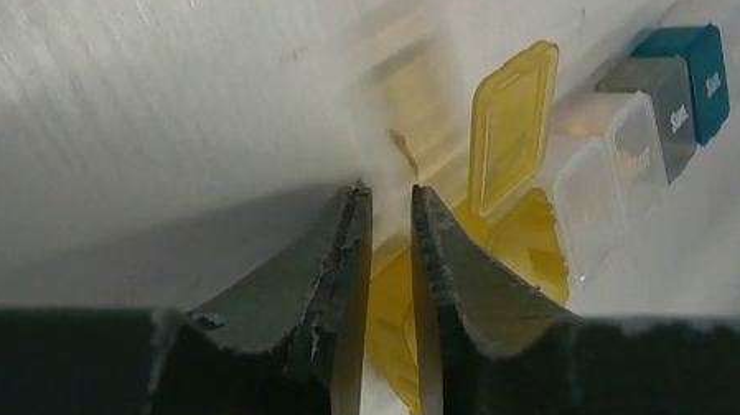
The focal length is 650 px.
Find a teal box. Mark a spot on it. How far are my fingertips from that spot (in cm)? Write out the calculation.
Where the fingertips would meet: at (388, 200), depth: about 14.9 cm
Teal box: at (696, 45), depth: about 22.1 cm
Ahead = object depth - fingertip depth = 22.1 - 14.9 = 7.2 cm
Right of the fingertips: about 10.6 cm
Down from the fingertips: about -4.4 cm
Straight-line distance = sqrt(ahead^2 + right^2 + down^2) = sqrt(7.2^2 + 10.6^2 + (-4.4)^2) = 13.5 cm
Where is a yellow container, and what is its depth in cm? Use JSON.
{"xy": [506, 214], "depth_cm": 16.2}
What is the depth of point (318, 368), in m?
0.066
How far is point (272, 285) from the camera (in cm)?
8.7
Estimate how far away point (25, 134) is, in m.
0.105
